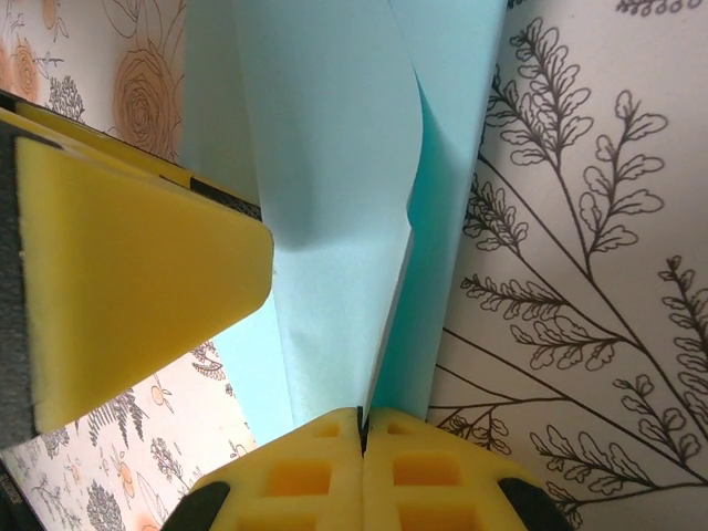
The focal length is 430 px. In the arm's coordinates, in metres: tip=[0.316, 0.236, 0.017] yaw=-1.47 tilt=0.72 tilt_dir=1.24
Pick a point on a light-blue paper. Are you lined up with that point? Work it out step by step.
Light-blue paper: at (357, 99)
Going straight down, the gripper lands at: (379, 418)
Offset right in the image ≈ 0.000 m
Offset up in the image ≈ 0.068 m
Image right, in the arm's axes = (cos(yaw), sin(yaw)) = (cos(-1.47), sin(-1.47)) = (0.101, -0.995)
Image up, in the arm's axes = (-sin(yaw), cos(yaw)) = (0.995, 0.101)
Move = offset right · image right + offset up · image up = 0.000 · (0.101, -0.995) + 0.068 · (0.995, 0.101) = (0.068, 0.007) m
Goal = tip + move = (0.316, 0.236) + (0.068, 0.007) = (0.384, 0.243) m
Length of the move = √(0.068² + 0.007²) = 0.068 m
Lined up (within 0.02 m)? 0.068 ≥ 0.02, so no
